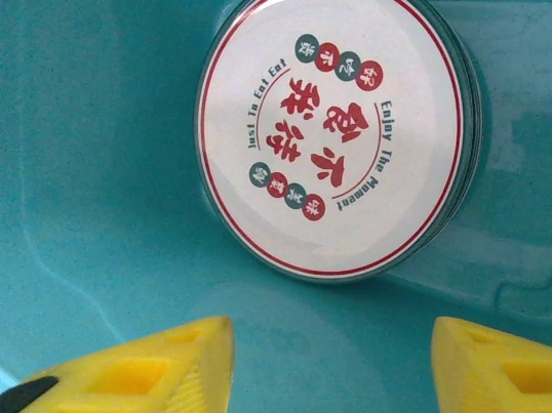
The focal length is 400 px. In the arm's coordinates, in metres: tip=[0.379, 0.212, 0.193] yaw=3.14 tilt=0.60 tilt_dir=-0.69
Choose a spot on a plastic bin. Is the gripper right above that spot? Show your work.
Plastic bin: at (117, 252)
Going straight down, the gripper lands at: (464, 221)
Gap right in the picture ≈ -0.186 m
Gap up in the picture ≈ -0.018 m
Picture right, in the arm's axes = (cos(yaw), sin(yaw)) = (cos(3.14), sin(3.14)) = (-1.000, 0.002)
Picture up, in the arm's axes = (-sin(yaw), cos(yaw)) = (-0.002, -1.000)
Move = gap right × picture right + gap up × picture up = -0.186 × (-1.000, 0.002) + (-0.018) × (-0.002, -1.000) = (0.186, 0.018) m
New position = tip + move = (0.379, 0.212) + (0.186, 0.018) = (0.565, 0.230) m
Distance to move = √(0.186² + 0.018²) = 0.187 m
Lined up (within 0.02 m)? 0.187 ≥ 0.02, so no
